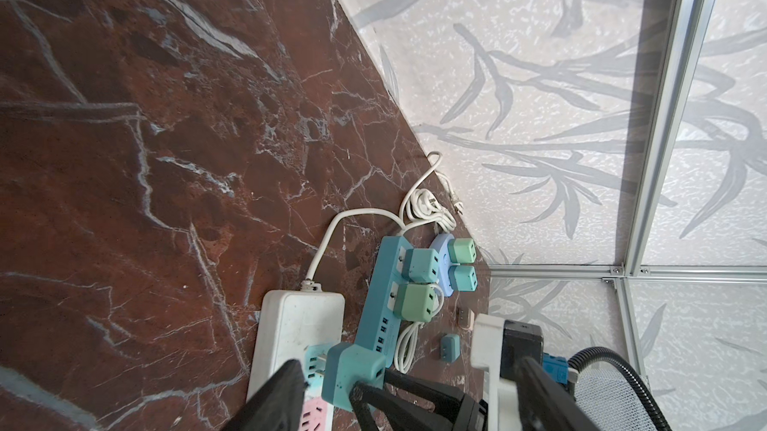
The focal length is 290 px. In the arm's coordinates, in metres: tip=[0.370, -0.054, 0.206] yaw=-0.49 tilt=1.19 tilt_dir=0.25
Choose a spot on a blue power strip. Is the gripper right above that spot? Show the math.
Blue power strip: pixel (383, 310)
Where the gripper would land: (137, 328)
Gap right in the picture ≈ 0.231 m
Gap up in the picture ≈ -0.010 m, ignoring height (the point only appears above the landing spot because of the viewpoint)
Picture right, in the arm's axes = (cos(yaw), sin(yaw)) = (cos(-0.49), sin(-0.49)) = (0.882, -0.471)
Picture up, in the arm's axes = (-sin(yaw), cos(yaw)) = (0.471, 0.882)
Move = gap right * picture right + gap up * picture up = 0.231 * (0.882, -0.471) + (-0.010) * (0.471, 0.882) = (0.199, -0.118) m
Target = tip + move = (0.370, -0.054) + (0.199, -0.118) = (0.569, -0.172) m
Length of the move = sqrt(0.199^2 + (-0.118)^2) = 0.231 m
Lined up (within 0.02 m)? 0.231 >= 0.02, so no
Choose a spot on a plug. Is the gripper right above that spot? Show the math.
Plug: pixel (354, 372)
Where the gripper would land: (137, 328)
Gap right in the picture ≈ 0.112 m
Gap up in the picture ≈ -0.041 m
Picture right, in the arm's axes = (cos(yaw), sin(yaw)) = (cos(-0.49), sin(-0.49)) = (0.882, -0.471)
Picture up, in the arm's axes = (-sin(yaw), cos(yaw)) = (0.471, 0.882)
Move = gap right * picture right + gap up * picture up = 0.112 * (0.882, -0.471) + (-0.041) * (0.471, 0.882) = (0.079, -0.089) m
Target = tip + move = (0.370, -0.054) + (0.079, -0.089) = (0.449, -0.143) m
Length of the move = sqrt(0.079^2 + (-0.089)^2) = 0.119 m
Lined up (within 0.02 m)? 0.119 >= 0.02, so no
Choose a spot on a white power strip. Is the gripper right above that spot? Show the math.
White power strip: pixel (290, 328)
Where the gripper would land: (137, 328)
Gap right in the picture ≈ 0.092 m
Gap up in the picture ≈ -0.011 m
Picture right, in the arm's axes = (cos(yaw), sin(yaw)) = (cos(-0.49), sin(-0.49)) = (0.882, -0.471)
Picture up, in the arm's axes = (-sin(yaw), cos(yaw)) = (0.471, 0.882)
Move = gap right * picture right + gap up * picture up = 0.092 * (0.882, -0.471) + (-0.011) * (0.471, 0.882) = (0.076, -0.053) m
Target = tip + move = (0.370, -0.054) + (0.076, -0.053) = (0.446, -0.107) m
Length of the move = sqrt(0.076^2 + (-0.053)^2) = 0.093 m
Lined up (within 0.02 m)? 0.093 >= 0.02, so no
